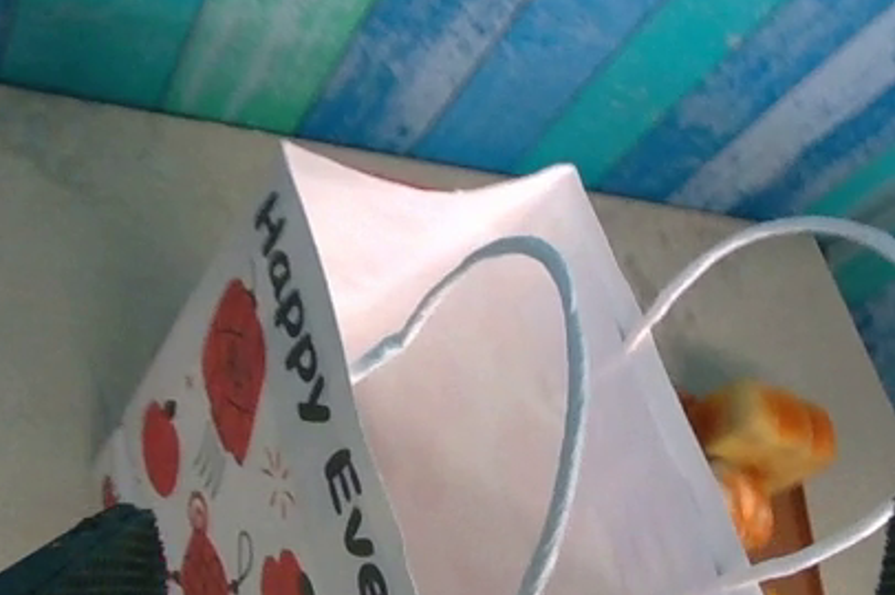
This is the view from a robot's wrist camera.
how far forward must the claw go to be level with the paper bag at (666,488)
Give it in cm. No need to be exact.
13 cm from the fingertips.
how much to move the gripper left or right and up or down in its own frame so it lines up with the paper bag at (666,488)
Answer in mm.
You'd move 44 mm right and 111 mm down.
